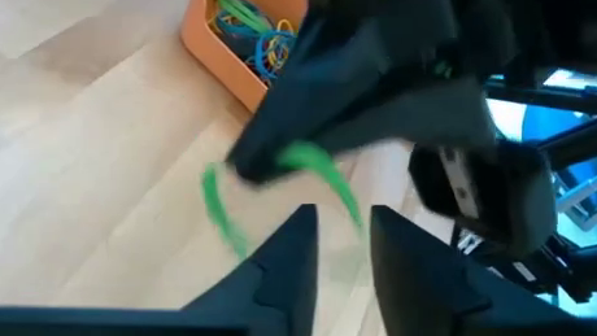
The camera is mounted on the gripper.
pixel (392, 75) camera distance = 142 mm
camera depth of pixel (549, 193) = 167 mm
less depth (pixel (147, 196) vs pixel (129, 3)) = pixel (147, 196)
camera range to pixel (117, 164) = 328 mm
